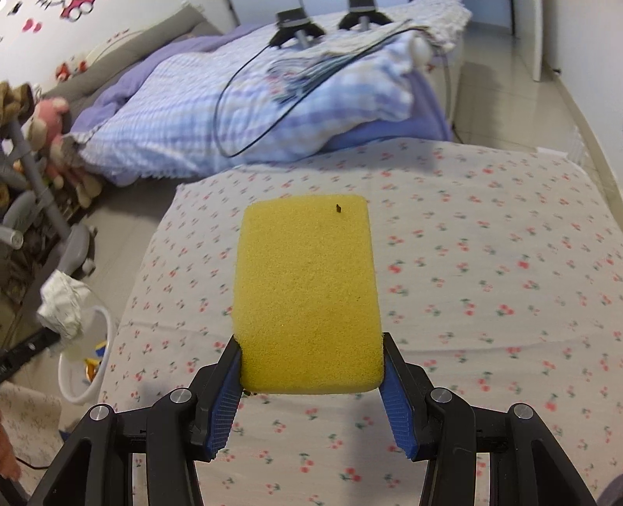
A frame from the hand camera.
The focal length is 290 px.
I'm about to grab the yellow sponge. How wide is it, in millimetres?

~49 millimetres

